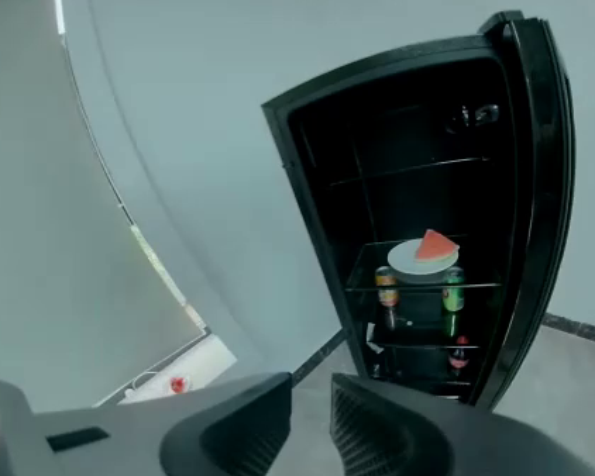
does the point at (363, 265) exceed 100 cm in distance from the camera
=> No.
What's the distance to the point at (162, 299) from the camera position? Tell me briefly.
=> Looks like 74.6 cm.
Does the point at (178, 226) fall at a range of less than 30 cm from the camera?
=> No.
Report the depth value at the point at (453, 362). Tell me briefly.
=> About 44.5 cm.
